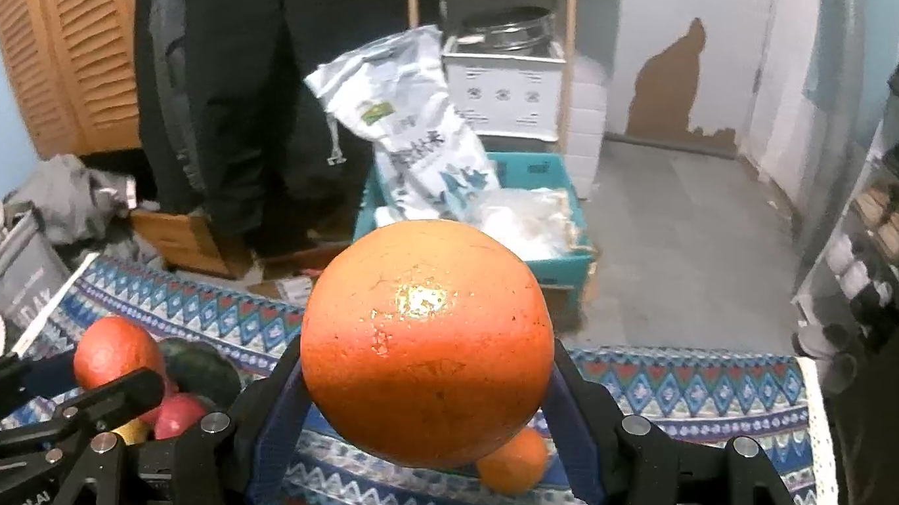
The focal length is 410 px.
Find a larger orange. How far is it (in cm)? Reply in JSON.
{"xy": [426, 334], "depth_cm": 8.6}
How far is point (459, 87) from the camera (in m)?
0.71
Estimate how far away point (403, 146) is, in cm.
58.3
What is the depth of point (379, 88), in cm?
55.8
